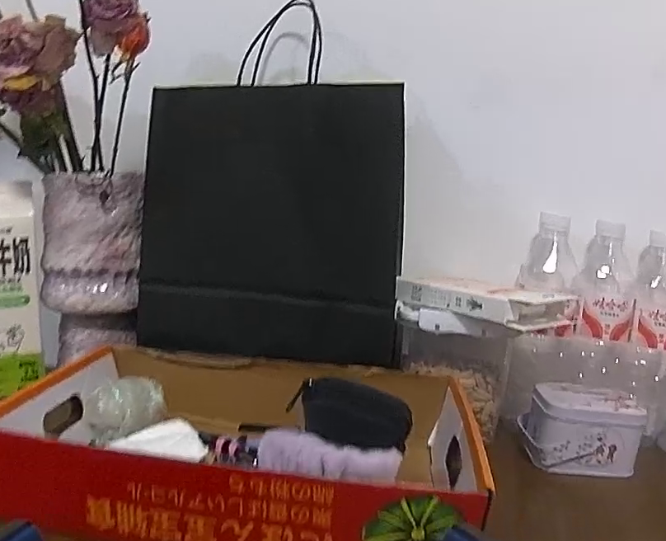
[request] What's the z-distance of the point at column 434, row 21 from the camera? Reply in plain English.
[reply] Maybe 628 millimeters.
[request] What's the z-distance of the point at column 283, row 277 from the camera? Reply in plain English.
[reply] Maybe 568 millimeters.
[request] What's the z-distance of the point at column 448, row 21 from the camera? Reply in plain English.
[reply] Maybe 625 millimeters.
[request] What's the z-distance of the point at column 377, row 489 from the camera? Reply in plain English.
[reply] Maybe 315 millimeters.
